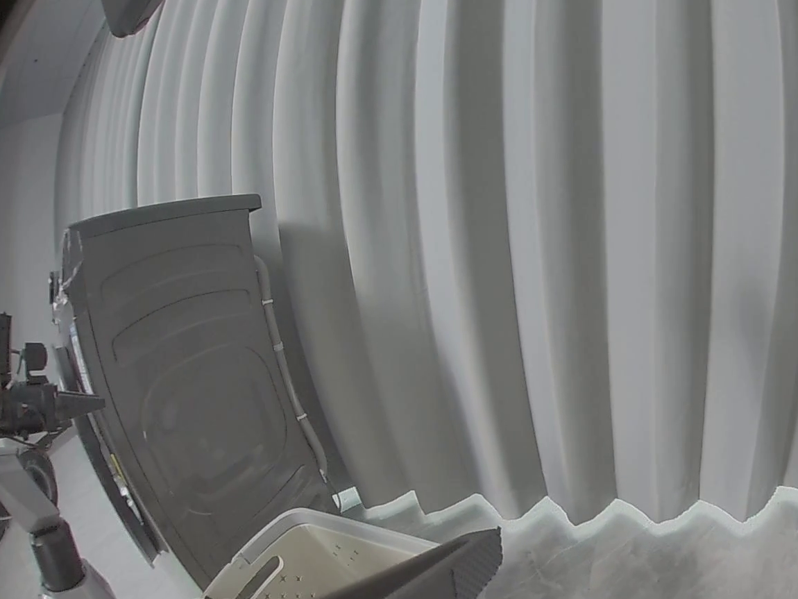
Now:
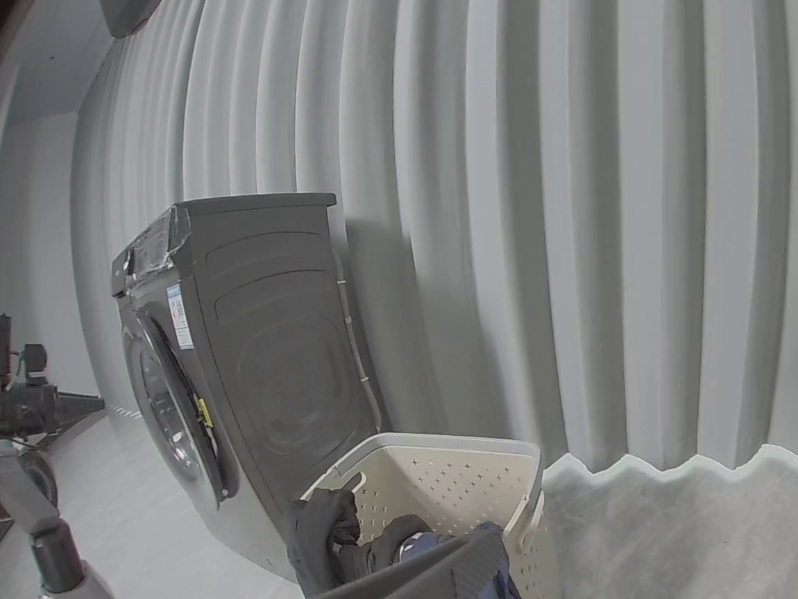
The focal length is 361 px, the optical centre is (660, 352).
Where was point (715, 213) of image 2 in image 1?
[725, 207]
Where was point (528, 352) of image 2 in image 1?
[490, 384]
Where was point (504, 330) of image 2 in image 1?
[460, 357]
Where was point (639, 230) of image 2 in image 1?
[627, 229]
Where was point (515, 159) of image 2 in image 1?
[468, 140]
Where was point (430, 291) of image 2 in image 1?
[372, 308]
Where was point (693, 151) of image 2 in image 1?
[698, 126]
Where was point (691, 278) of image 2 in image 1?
[694, 291]
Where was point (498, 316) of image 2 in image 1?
[453, 339]
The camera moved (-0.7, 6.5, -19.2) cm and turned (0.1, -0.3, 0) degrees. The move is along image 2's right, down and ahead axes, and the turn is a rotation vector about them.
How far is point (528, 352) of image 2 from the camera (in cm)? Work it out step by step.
In image 1: (490, 384)
Lens distortion: too large to triangulate
Estimated depth ≈ 87.9 cm
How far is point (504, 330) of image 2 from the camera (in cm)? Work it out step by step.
In image 1: (460, 357)
Lens distortion: too large to triangulate
Estimated depth ≈ 86.3 cm
